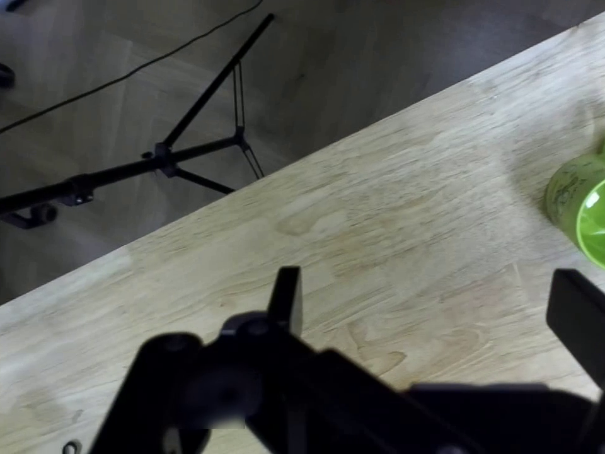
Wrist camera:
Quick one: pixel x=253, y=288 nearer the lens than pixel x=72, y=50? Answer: yes
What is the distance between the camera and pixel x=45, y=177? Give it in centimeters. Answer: The camera is 143.1 cm from pixel x=45, y=177.
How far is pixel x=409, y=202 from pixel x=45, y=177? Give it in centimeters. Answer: Just about 129.6 cm.
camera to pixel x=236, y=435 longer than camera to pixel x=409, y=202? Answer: yes
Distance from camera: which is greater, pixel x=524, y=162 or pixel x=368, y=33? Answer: Farther: pixel x=368, y=33
